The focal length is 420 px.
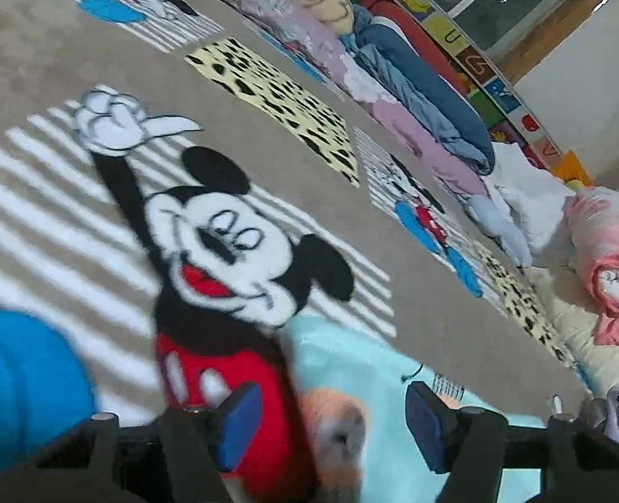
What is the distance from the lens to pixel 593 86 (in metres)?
1.396

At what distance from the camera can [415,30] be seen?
1275 millimetres

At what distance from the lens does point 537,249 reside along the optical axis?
1118 mm

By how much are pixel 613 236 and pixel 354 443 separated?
967mm

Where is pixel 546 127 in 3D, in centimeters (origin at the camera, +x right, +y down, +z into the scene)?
(98.6, -55.0, 152.0)

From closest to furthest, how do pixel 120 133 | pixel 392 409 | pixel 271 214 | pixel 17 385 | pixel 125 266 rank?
pixel 17 385, pixel 125 266, pixel 392 409, pixel 120 133, pixel 271 214

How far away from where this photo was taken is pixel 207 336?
188 mm

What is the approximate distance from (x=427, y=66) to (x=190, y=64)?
83.5cm

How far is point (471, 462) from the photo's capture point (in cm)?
6.9

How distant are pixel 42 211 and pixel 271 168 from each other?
0.229m

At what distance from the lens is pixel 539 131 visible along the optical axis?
58.94 inches

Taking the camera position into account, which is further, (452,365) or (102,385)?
(452,365)

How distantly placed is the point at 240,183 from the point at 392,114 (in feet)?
2.696

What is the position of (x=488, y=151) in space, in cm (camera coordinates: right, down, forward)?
(53.0, -31.0, 115.7)

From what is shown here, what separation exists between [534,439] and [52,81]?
1.078 feet

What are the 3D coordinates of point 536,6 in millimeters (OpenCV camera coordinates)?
(878, -1018, 1296)

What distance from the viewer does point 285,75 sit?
0.703 metres

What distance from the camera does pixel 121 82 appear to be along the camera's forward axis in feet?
0.994

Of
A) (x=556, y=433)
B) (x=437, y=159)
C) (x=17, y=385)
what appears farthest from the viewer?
(x=437, y=159)

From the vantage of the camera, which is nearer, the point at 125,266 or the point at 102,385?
the point at 102,385

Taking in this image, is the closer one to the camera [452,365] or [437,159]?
[452,365]

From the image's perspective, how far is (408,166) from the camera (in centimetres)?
87.1

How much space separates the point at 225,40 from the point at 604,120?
168.4 centimetres
